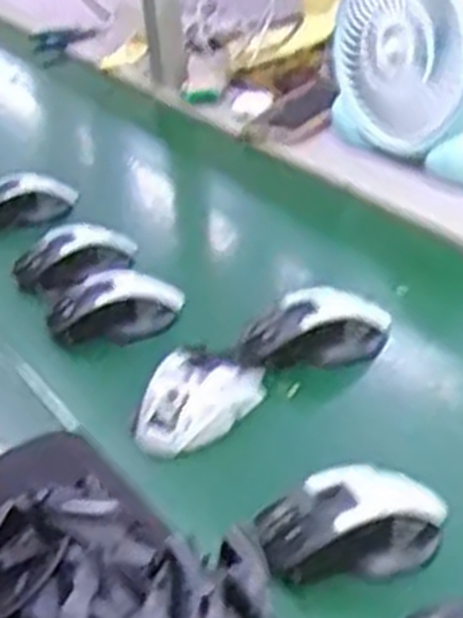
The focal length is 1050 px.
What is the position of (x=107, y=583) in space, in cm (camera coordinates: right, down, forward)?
(-7.1, 15.6, 59.8)

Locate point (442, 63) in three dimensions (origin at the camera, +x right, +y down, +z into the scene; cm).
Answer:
(21.0, -24.5, 105.8)

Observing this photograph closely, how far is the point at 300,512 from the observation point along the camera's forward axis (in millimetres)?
645

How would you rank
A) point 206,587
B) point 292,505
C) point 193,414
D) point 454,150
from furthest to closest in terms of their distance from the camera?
point 454,150, point 193,414, point 292,505, point 206,587

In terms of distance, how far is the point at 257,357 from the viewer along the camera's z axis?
32.92 inches

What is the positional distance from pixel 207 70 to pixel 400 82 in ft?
1.404

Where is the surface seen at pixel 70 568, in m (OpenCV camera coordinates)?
(-0.091, 0.147, 0.593)

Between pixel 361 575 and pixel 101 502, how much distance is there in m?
0.163

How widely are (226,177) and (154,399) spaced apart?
68.3cm

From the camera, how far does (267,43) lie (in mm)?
1584

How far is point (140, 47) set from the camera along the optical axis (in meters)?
1.600

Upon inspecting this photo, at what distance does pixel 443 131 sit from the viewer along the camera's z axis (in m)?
1.070

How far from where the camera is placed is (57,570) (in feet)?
1.947

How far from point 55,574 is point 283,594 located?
0.134 meters

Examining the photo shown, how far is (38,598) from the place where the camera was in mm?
586

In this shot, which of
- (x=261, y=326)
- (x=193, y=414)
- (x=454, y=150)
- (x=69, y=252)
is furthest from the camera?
(x=454, y=150)

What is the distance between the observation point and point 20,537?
26.07 inches

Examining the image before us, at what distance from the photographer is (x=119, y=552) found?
643mm

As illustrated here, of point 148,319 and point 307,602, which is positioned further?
point 148,319

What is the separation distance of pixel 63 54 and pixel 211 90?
1.470ft

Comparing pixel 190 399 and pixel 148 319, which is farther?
pixel 148 319

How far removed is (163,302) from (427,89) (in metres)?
0.376
